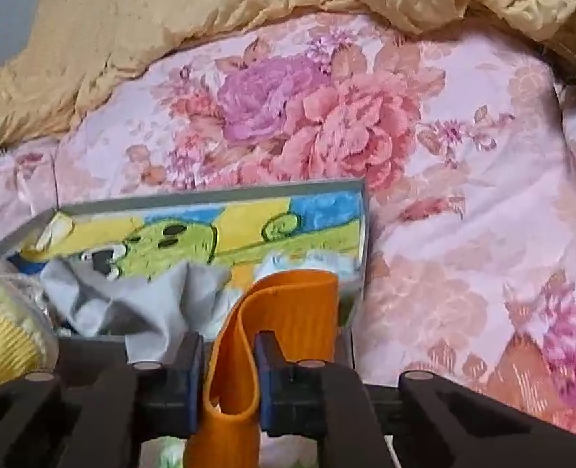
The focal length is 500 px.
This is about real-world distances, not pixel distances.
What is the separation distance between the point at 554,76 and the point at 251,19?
0.371 meters

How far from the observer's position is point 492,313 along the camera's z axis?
0.276 meters

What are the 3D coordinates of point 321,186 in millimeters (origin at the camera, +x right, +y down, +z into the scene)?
(31, -44, 455)

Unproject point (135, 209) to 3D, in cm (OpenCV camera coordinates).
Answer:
(-16.1, -2.6, 50.4)

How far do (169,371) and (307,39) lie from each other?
51.9 cm

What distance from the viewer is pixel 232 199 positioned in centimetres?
48.0

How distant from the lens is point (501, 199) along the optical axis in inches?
14.40

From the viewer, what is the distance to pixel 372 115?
1.557ft

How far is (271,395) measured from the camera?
0.097 m

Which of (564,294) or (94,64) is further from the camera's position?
(94,64)

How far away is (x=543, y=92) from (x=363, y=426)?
46.1 cm

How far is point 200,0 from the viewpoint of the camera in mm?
597

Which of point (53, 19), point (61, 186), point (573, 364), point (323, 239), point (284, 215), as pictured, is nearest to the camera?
point (573, 364)

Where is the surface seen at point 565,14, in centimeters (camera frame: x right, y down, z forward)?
(27.6, -20.8, 39.2)

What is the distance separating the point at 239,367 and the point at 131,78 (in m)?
0.634

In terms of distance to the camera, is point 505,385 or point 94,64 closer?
point 505,385

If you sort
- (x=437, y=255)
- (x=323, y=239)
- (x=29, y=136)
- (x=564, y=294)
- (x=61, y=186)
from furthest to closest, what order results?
(x=29, y=136)
(x=61, y=186)
(x=323, y=239)
(x=437, y=255)
(x=564, y=294)

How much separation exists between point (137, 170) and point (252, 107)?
149 millimetres

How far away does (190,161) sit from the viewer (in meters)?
0.529

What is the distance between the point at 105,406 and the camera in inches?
2.96

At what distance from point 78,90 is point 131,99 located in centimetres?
15.2

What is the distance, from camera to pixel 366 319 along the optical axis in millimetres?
301

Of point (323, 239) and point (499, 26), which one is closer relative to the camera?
point (323, 239)
